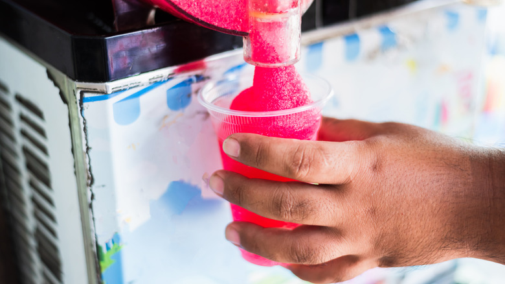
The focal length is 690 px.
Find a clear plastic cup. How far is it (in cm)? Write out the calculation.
Location: (264, 126)
Edges: (251, 73), (251, 261)
Size in the image = 261 - 73 = 188 px
True size ≈ 12.5 cm
Depth = focal length * true size / size in the image = 690 * 12.5 / 188 = 45.9 cm
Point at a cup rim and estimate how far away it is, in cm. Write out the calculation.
Location: (268, 112)
Edges: (198, 100), (330, 98)
Size in the image = sqrt((330 - 198)^2 + (100 - 98)^2) = 132 px
True size ≈ 8.6 cm
Depth = focal length * true size / size in the image = 690 * 8.6 / 132 = 45.0 cm
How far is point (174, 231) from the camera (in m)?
0.518
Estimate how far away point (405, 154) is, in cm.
46.7
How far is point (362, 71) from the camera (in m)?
0.607
